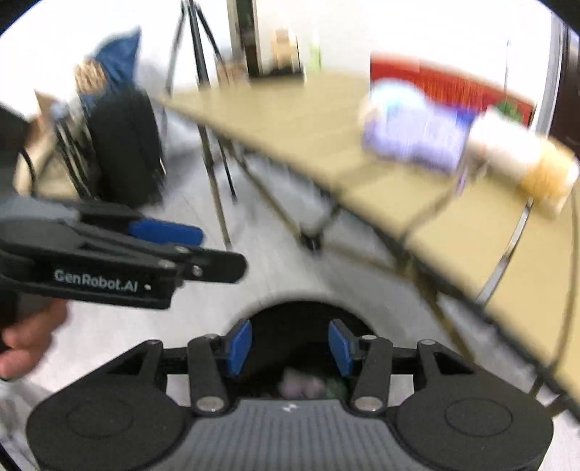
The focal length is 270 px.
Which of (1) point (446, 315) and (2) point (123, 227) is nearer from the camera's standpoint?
(2) point (123, 227)

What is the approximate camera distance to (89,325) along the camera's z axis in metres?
0.69

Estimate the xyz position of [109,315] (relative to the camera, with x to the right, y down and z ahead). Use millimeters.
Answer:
(-584, 173, 717)

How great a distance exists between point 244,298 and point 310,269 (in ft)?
0.70

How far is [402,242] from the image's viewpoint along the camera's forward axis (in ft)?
0.48

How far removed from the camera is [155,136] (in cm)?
90.9

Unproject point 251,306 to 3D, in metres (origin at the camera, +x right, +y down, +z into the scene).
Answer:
(-0.107, 0.123, 0.725)

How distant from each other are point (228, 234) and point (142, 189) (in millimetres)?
442

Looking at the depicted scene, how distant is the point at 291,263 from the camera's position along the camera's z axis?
2.710 feet

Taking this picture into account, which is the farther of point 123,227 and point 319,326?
point 319,326

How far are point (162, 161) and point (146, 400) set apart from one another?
117.8 cm

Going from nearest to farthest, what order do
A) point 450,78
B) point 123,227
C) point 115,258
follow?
1. point 115,258
2. point 123,227
3. point 450,78

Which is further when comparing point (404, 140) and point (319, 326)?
point (319, 326)

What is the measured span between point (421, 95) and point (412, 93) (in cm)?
14.5

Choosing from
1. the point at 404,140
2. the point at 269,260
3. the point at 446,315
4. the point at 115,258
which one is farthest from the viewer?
the point at 269,260

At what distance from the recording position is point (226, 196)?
3.690 ft

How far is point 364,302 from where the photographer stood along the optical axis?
71.0 centimetres

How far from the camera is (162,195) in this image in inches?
46.81

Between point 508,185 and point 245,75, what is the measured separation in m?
0.68

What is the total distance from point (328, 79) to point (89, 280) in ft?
2.28

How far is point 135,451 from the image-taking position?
3.6 centimetres

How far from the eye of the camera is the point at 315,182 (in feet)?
0.64

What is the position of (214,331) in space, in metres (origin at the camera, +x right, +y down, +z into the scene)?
(-0.201, 0.184, 0.674)
